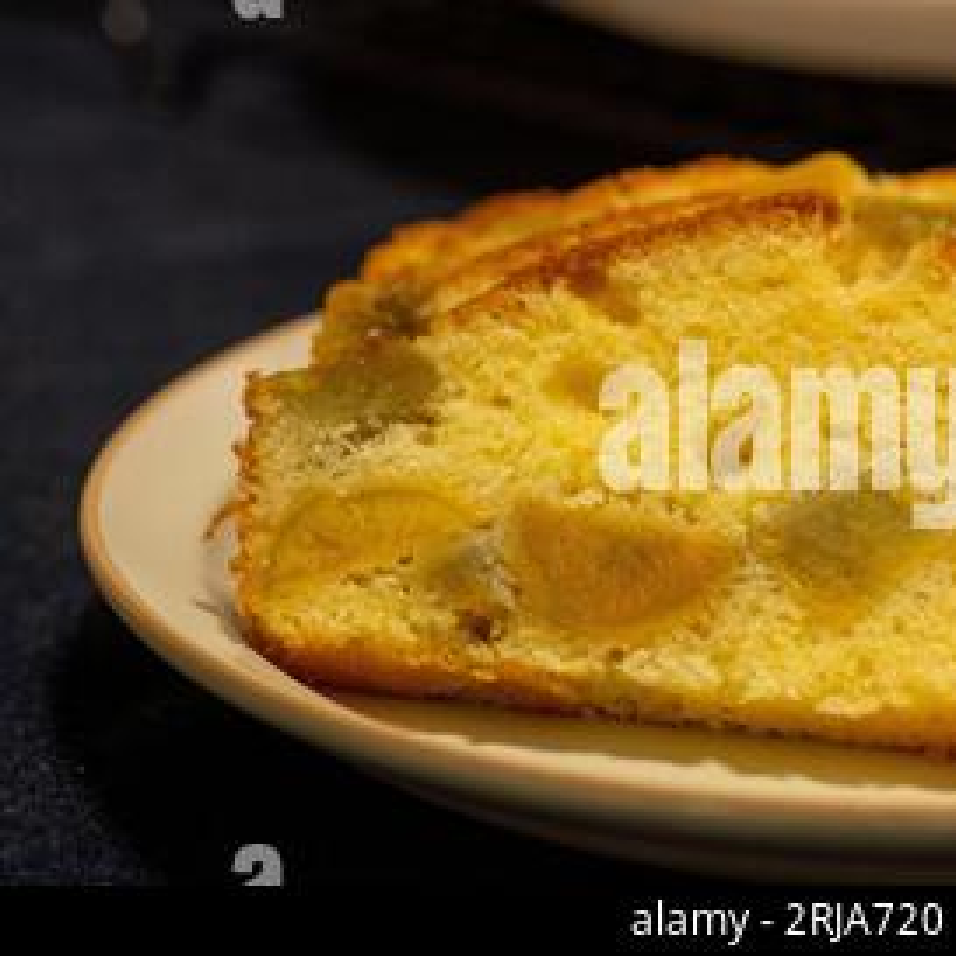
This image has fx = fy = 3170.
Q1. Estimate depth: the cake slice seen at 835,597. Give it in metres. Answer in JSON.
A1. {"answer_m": 0.274}

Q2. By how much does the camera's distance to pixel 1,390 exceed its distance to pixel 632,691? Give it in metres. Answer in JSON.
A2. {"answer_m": 0.111}

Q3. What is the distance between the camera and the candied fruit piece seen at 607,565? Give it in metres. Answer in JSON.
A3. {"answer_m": 0.279}

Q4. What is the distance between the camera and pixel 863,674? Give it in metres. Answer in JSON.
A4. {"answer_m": 0.272}

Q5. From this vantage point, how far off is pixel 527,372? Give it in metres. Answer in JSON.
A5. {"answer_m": 0.287}

